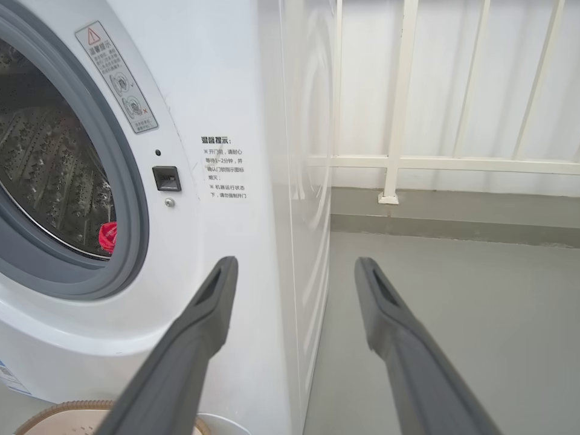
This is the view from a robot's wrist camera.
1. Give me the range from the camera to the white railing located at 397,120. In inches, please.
34.2 inches
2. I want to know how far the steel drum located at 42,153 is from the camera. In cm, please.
50.8 centimetres
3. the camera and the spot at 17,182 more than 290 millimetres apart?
Yes
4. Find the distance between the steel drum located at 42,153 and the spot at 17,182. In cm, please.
8.0 centimetres
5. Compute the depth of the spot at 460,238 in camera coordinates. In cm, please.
93.4 centimetres
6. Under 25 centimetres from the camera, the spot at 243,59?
Yes
